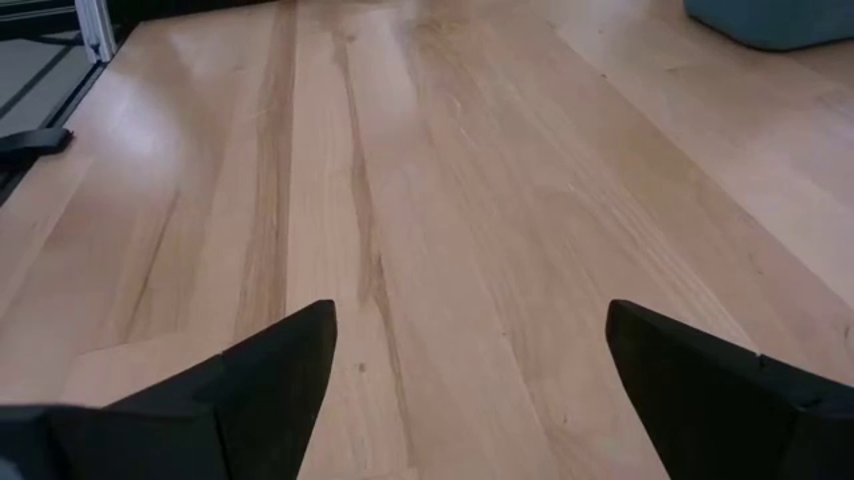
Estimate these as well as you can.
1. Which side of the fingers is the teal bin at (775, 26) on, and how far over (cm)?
24.3 centimetres to the right
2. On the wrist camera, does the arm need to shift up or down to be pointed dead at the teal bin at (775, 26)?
Up
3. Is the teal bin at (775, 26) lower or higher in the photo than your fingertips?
Higher
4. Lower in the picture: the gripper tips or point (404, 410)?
Point (404, 410)
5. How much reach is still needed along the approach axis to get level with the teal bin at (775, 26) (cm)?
25.3 centimetres
